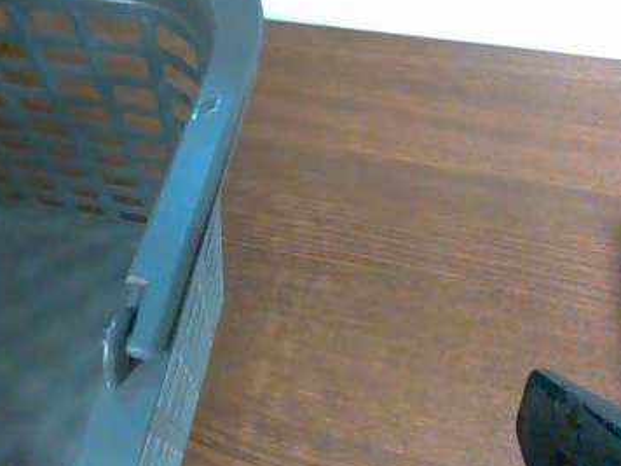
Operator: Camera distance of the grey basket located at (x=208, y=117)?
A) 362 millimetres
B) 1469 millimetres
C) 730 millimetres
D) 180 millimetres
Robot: D) 180 millimetres
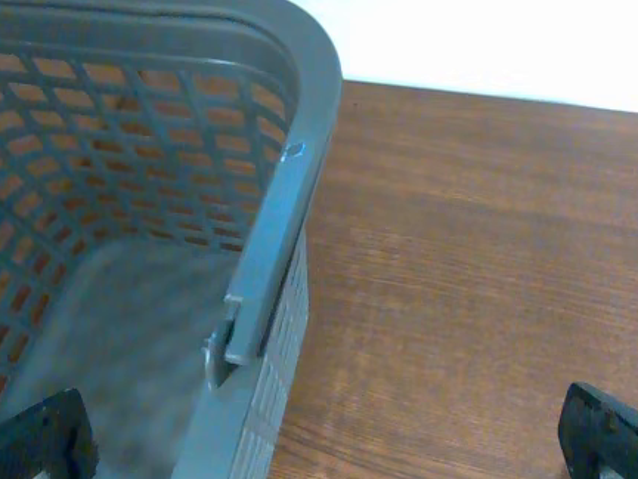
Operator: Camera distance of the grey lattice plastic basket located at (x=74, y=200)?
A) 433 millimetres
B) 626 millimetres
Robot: A) 433 millimetres
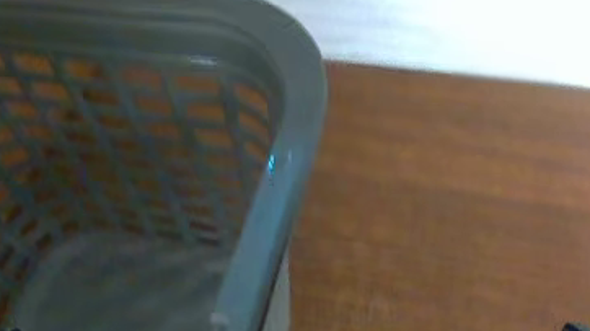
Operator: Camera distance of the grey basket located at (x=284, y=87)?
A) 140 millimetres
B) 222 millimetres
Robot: B) 222 millimetres
